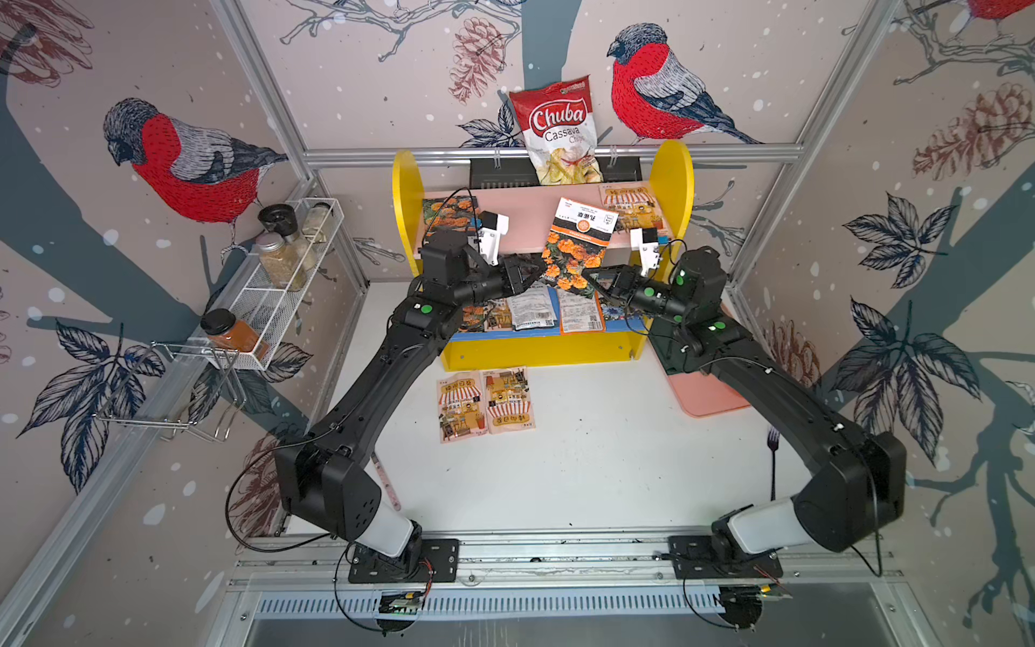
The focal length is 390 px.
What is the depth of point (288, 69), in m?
0.818
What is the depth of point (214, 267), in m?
0.723
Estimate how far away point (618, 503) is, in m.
0.821
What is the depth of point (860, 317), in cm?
81.0
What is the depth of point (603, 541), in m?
0.779
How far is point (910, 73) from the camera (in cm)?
68.8
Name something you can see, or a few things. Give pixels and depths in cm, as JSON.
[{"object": "pale spice jar", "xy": [316, 227], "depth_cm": 85.0}, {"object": "black lid spice jar", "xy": [281, 219], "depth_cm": 74.4}, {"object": "orange spice jar", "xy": [220, 326], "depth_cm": 59.7}, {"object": "tan spice jar", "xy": [280, 259], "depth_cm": 72.5}, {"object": "red Chuba chips bag", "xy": [557, 119], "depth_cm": 83.3}, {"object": "pink handled fork", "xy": [395, 504], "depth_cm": 81.3}]
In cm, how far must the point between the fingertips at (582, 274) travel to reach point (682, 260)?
18.5
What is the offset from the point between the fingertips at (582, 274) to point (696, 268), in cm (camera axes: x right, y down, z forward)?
14.5, 0.4, -14.3
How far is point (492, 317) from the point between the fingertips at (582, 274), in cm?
30.8
